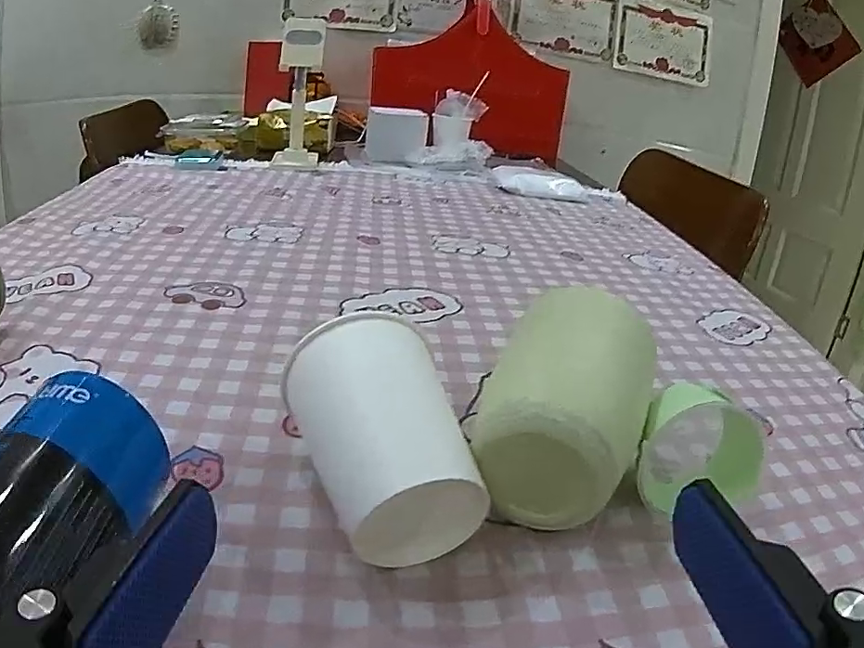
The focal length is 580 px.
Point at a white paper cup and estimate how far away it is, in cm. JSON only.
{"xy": [364, 395], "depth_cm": 21.4}
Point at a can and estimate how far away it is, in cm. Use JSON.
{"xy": [75, 472], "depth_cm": 14.8}
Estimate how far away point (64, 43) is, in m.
1.107
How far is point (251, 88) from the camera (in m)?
1.106
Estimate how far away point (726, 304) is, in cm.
51.8
